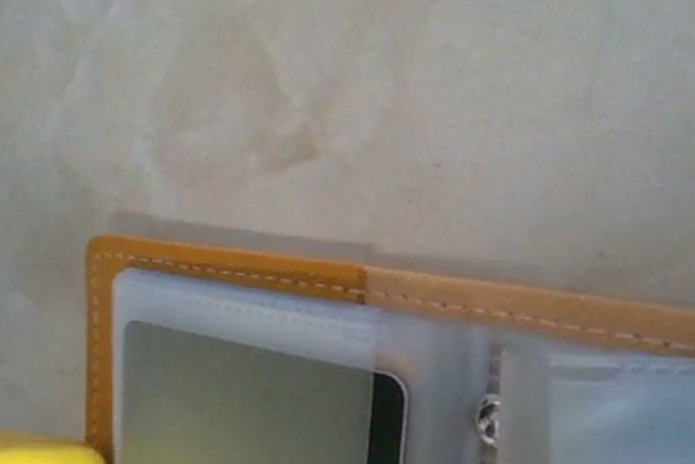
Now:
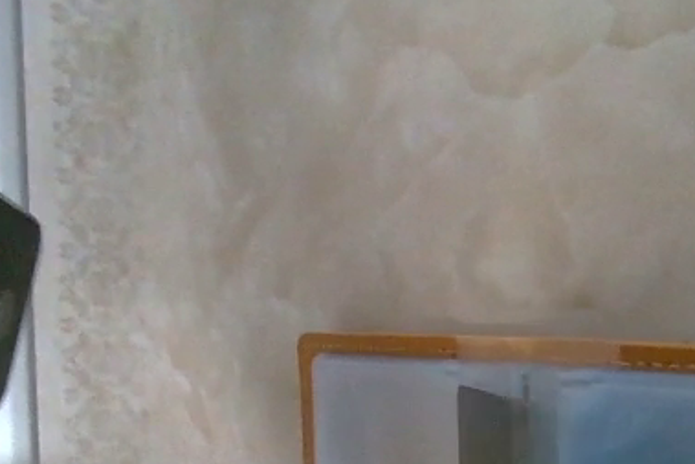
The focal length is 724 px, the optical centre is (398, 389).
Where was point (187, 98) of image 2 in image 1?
out of view
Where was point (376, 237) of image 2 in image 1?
[49, 144]
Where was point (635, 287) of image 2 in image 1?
[365, 114]
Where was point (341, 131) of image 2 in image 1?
out of view
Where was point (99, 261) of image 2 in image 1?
out of view
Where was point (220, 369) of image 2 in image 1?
out of view
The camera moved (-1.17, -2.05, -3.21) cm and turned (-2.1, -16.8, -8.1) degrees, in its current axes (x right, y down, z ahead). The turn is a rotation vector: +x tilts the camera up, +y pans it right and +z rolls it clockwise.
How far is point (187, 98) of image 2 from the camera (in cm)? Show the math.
Match in image 1: out of view, so can't triangulate
Depth ~ 26.5 cm
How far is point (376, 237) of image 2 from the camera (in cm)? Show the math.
Match in image 1: (49, 144)
Lens distortion: small
Without the rotation = (49, 144) rotated by (2.1, 16.8, 8.1) degrees = (317, 106)
Parallax in y = 106 - 237 = -131 px
Pixels from centre = 106 - 389 = -283 px
Depth = (focal length * move down - pixels from centre * move ahead) / parallax = (724 * (-2.05) - (-283) * (-3.21)) / (-131) = (-1484.2 - 908.43) / (-131) = -2392.63 / (-131) = 18.3 cm
